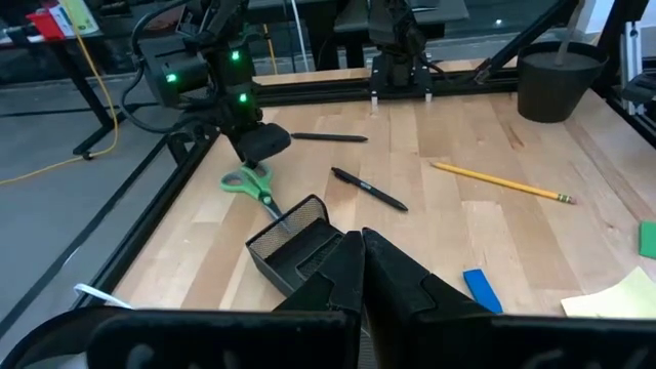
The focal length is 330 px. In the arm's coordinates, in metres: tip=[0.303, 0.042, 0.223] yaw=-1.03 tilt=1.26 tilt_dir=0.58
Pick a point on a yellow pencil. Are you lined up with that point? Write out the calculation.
Yellow pencil: at (561, 198)
Spot straight below the gripper: below the picture
Offset right in the picture ≈ 0.257 m
Offset up in the picture ≈ 0.251 m
Picture right, in the arm's axes = (cos(yaw), sin(yaw)) = (cos(-1.03), sin(-1.03)) = (0.515, -0.857)
Picture up, in the arm's axes = (-sin(yaw), cos(yaw)) = (0.857, 0.515)
Move = offset right × picture right + offset up × picture up = 0.257 × (0.515, -0.857) + 0.251 × (0.857, 0.515) = (0.347, -0.091) m
Target = tip + move = (0.303, 0.042) + (0.347, -0.091) = (0.650, -0.049) m
Length of the move = √(0.347² + (-0.091)²) = 0.359 m
Lined up (within 0.02 m)? 0.359 ≥ 0.02, so no
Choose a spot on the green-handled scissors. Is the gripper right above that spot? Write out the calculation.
Green-handled scissors: at (244, 180)
Spot straight below the gripper: below the picture
Offset right in the picture ≈ -0.179 m
Offset up in the picture ≈ 0.348 m
Picture right, in the arm's axes = (cos(yaw), sin(yaw)) = (cos(-1.03), sin(-1.03)) = (0.515, -0.857)
Picture up, in the arm's axes = (-sin(yaw), cos(yaw)) = (0.857, 0.515)
Move = offset right × picture right + offset up × picture up = -0.179 × (0.515, -0.857) + 0.348 × (0.857, 0.515) = (0.206, 0.333) m
Target = tip + move = (0.303, 0.042) + (0.206, 0.333) = (0.509, 0.375) m
Length of the move = √(0.206² + 0.333²) = 0.392 m
Lined up (within 0.02 m)? 0.392 ≥ 0.02, so no
